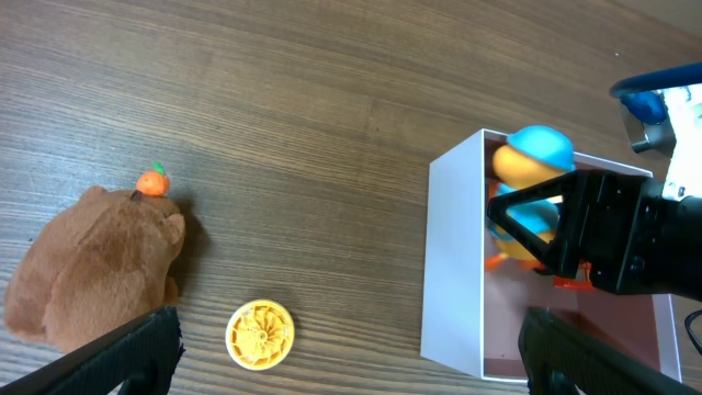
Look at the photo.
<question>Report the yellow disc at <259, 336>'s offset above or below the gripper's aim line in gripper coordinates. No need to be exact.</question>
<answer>Down 14 cm.</answer>
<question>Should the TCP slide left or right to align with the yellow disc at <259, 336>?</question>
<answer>Left.</answer>
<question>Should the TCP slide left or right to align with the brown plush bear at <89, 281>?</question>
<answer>Left.</answer>
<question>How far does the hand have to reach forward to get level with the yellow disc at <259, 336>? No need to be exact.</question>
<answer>Roughly 13 cm.</answer>
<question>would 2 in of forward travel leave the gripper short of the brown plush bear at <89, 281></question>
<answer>Yes.</answer>
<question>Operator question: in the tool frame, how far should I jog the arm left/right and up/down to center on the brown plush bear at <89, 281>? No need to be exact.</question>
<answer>Left 15 cm and down 6 cm.</answer>
